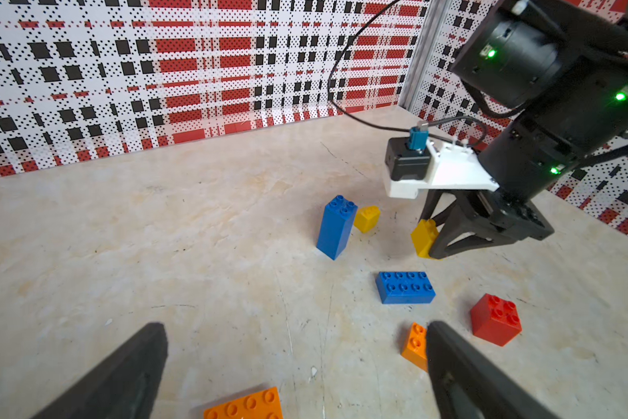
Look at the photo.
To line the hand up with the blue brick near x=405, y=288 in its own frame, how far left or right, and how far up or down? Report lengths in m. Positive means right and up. 0.137, -0.169
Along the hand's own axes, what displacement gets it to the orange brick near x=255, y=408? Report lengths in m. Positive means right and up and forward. -0.032, -0.174, 0.060
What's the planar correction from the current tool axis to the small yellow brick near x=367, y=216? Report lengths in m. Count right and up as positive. 0.113, -0.141
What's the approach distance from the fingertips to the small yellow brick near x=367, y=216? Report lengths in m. 0.282
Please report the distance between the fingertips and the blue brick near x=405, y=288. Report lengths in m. 0.280
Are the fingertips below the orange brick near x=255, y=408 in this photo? no
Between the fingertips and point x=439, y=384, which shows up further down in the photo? point x=439, y=384
